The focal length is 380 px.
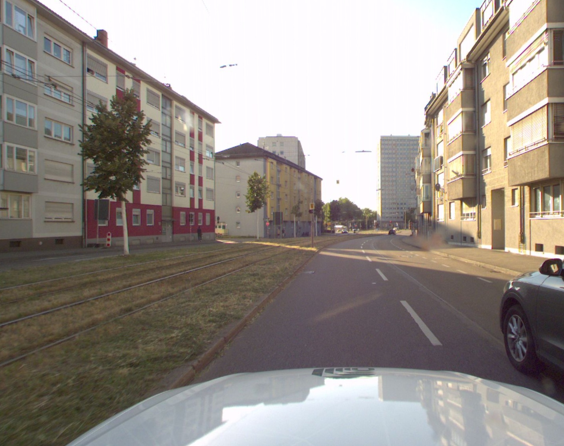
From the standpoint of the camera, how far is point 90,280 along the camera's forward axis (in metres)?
12.0

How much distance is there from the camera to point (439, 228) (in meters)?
32.3

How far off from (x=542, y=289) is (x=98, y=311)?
23.4 feet

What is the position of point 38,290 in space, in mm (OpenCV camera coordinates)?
(-5764, 1600, 10279)

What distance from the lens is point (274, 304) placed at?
299 inches

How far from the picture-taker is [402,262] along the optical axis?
1498 cm

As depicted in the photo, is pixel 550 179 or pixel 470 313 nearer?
pixel 470 313

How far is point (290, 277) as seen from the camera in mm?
11022

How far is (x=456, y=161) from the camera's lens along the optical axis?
80.0ft

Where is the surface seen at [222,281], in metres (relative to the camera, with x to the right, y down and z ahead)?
(-1.50, 1.55, 10.67)

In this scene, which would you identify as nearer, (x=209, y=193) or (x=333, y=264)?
(x=333, y=264)

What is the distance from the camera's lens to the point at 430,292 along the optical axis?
26.9 ft

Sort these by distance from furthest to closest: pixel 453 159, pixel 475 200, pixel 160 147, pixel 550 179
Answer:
1. pixel 160 147
2. pixel 453 159
3. pixel 475 200
4. pixel 550 179

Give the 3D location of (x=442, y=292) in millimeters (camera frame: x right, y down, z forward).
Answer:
(3661, 1550, 8195)

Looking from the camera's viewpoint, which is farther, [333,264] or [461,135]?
[461,135]

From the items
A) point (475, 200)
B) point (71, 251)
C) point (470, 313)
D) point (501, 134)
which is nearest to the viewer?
point (470, 313)

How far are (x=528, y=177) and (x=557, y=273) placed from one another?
13.8 metres

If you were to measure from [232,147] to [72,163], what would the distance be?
1891 inches

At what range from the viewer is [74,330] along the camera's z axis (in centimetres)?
622

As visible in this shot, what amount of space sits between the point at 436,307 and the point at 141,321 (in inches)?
196

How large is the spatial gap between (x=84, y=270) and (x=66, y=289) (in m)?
4.20

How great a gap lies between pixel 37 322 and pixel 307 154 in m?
17.2

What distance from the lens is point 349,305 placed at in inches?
287
